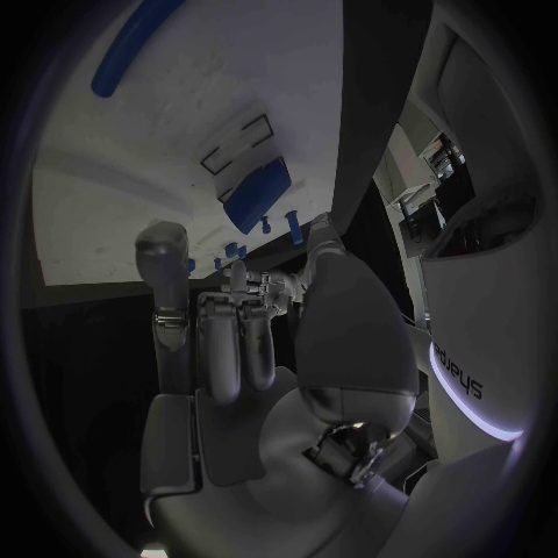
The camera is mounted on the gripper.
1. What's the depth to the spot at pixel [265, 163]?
11.9 centimeters
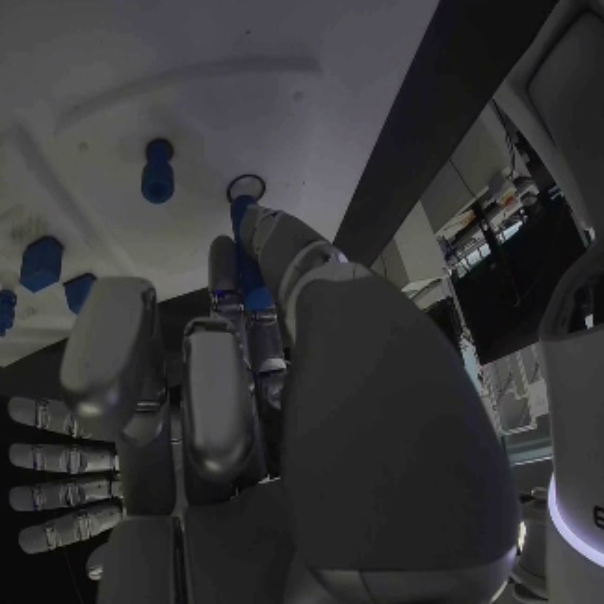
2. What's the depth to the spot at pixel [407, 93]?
11.5 centimeters
